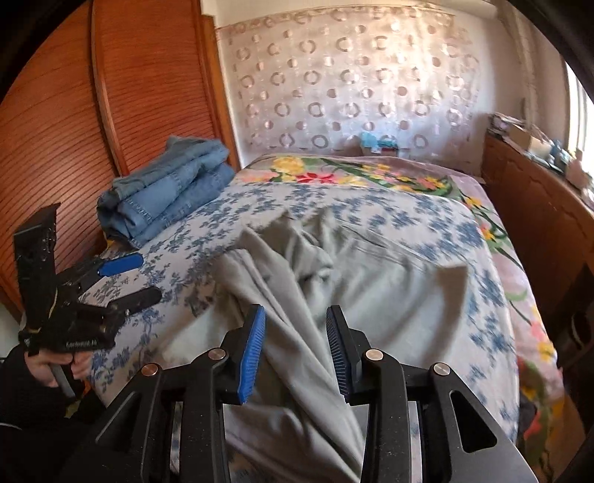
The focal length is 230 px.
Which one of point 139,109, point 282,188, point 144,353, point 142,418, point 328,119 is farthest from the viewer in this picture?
point 328,119

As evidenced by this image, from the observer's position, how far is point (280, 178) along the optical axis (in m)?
1.15

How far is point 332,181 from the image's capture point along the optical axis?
3.546 feet

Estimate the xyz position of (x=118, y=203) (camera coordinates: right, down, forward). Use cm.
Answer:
(-30.4, -9.0, 30.4)

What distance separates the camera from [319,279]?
0.787ft

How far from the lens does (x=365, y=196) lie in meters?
0.38

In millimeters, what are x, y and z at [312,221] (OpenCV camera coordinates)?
(24, -49, 333)

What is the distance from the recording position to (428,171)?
1.09 metres

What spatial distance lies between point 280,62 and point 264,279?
2.14 m

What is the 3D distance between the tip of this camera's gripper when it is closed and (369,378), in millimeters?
67

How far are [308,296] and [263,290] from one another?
0.05 meters

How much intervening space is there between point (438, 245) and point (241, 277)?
24.8 cm

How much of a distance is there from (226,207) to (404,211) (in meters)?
0.31

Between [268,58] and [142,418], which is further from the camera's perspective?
[268,58]

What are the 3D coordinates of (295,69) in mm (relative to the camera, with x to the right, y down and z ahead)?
(-2, -1596, 1516)

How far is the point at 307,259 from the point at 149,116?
1.01 metres

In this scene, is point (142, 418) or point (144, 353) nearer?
point (142, 418)

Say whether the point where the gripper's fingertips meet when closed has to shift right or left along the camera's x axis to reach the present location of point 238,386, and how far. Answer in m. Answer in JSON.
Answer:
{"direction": "left", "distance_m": 0.019}

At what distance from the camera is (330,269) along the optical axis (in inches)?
10.01

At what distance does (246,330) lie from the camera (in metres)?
0.09

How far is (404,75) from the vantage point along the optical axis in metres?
1.28

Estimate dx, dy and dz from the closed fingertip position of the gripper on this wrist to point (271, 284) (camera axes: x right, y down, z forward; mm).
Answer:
(-23, -10, 78)

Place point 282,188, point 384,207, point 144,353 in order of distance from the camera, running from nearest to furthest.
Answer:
1. point 144,353
2. point 384,207
3. point 282,188

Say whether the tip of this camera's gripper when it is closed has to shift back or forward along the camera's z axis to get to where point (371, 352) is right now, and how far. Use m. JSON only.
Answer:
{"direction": "back", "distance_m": 0.055}

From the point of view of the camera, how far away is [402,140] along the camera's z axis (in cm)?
165.3

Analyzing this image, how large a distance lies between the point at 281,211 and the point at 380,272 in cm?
19.5

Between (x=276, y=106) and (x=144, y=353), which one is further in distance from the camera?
(x=276, y=106)
